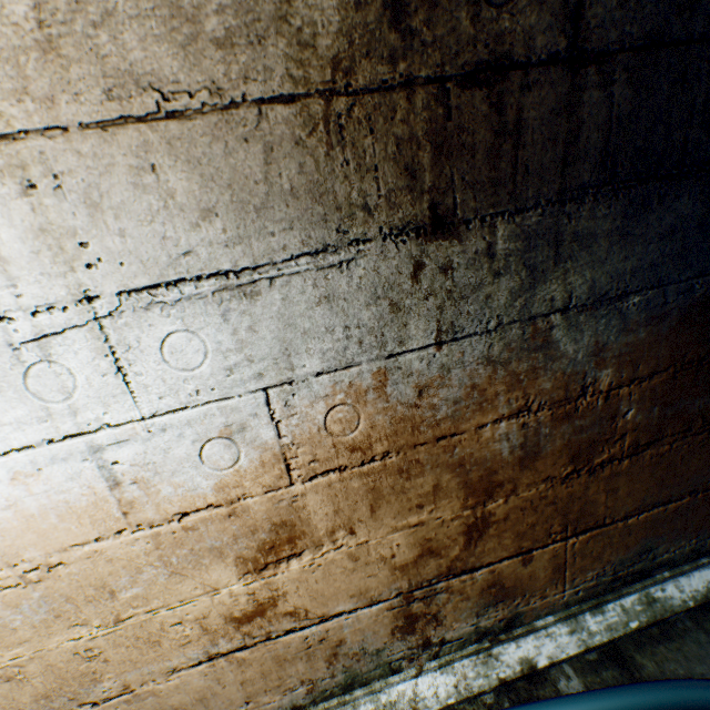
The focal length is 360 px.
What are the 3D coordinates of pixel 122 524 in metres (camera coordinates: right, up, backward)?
(-0.69, -0.50, -1.05)

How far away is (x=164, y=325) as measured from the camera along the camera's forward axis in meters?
0.90

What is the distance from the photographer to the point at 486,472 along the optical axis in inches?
50.2

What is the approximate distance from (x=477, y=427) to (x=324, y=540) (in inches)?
25.7

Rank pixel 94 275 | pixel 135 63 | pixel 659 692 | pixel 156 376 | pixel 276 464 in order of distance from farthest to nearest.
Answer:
pixel 659 692 → pixel 276 464 → pixel 156 376 → pixel 94 275 → pixel 135 63

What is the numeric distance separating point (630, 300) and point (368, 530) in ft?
3.87

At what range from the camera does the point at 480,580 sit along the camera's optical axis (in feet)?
4.75

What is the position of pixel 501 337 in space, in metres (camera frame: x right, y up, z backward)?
(0.46, 0.05, -1.12)

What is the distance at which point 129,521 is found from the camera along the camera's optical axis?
1049 mm

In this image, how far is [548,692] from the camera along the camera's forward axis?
150 cm

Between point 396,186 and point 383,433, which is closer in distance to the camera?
point 396,186

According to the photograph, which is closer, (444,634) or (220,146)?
(220,146)

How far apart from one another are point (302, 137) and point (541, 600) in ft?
6.57

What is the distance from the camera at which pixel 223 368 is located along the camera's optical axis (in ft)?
3.18

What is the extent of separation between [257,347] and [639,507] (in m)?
1.71

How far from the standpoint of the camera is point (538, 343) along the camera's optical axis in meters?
1.15

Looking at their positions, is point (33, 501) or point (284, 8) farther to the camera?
point (33, 501)

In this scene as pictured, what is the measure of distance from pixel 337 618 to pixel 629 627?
4.51ft

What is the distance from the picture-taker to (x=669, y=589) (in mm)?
1683

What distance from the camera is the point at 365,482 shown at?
1.18m

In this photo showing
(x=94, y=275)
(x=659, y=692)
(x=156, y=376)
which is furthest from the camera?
(x=659, y=692)

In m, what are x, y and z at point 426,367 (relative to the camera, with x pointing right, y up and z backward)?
(0.22, -0.04, -1.10)

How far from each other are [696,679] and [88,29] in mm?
2736
